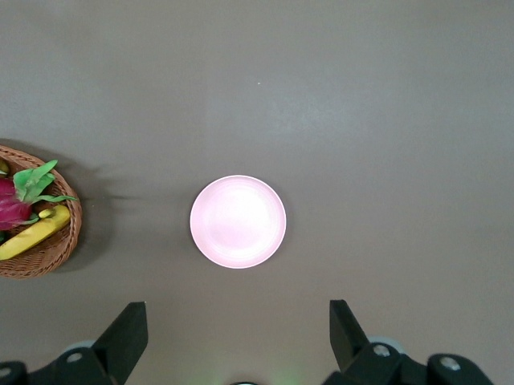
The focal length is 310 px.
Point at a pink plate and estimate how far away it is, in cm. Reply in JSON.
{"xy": [238, 212], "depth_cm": 64.9}
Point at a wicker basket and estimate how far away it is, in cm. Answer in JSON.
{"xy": [45, 257], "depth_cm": 61.8}
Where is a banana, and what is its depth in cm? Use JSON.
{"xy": [54, 218], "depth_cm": 56.8}
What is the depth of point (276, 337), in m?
0.701
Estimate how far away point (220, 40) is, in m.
0.607
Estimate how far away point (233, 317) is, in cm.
69.0
